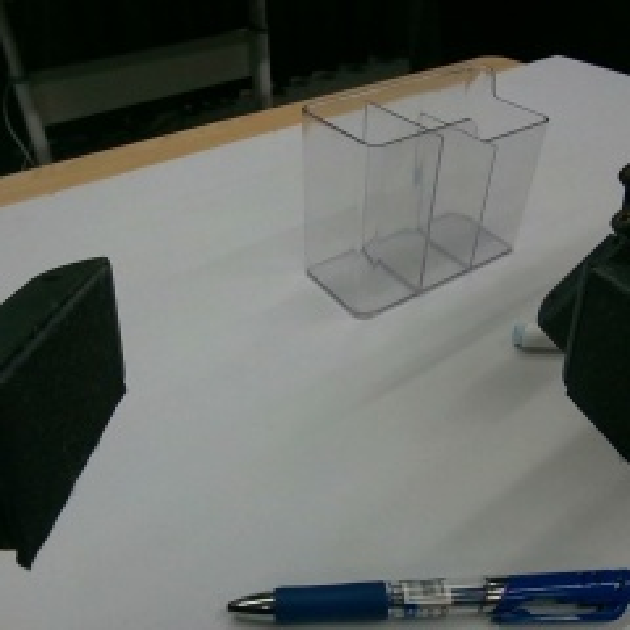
Determine the physical width of the organizer. In cm, please. No need to be exact. Just the number.

14

How far does the camera sit from the organizer? In cm, please. No need to be exact. Just the number.

29

What's the distance to the pen from the camera position? In cm, please. No need to be exact. Just the number.

20

